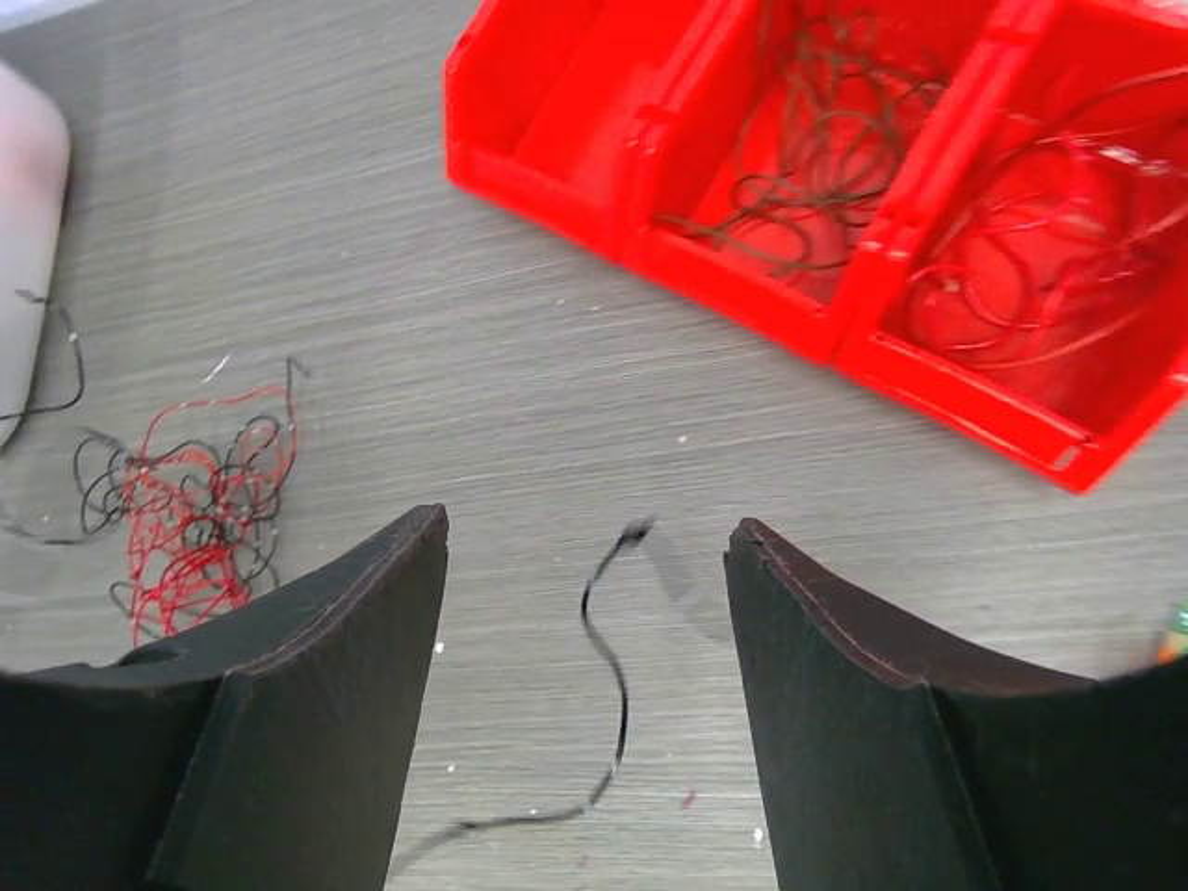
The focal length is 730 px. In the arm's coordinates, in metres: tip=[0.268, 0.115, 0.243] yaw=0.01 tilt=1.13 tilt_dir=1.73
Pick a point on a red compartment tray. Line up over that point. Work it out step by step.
Red compartment tray: pixel (650, 134)
Where the gripper would land: (724, 581)
Offset right in the picture ≈ -0.017 m
Offset up in the picture ≈ 0.197 m
Picture right, in the arm's axes = (cos(yaw), sin(yaw)) = (cos(0.01), sin(0.01)) = (1.000, 0.010)
Picture up, in the arm's axes = (-sin(yaw), cos(yaw)) = (-0.010, 1.000)
Move = offset right · picture right + offset up · picture up = -0.017 · (1.000, 0.010) + 0.197 · (-0.010, 1.000) = (-0.019, 0.197) m
Goal = tip + move = (0.268, 0.115) + (-0.019, 0.197) = (0.249, 0.312) m
Length of the move = √((-0.019)² + 0.197²) = 0.198 m
Lined up before the move (within 0.02 m)? 0.198 ≥ 0.02, so no
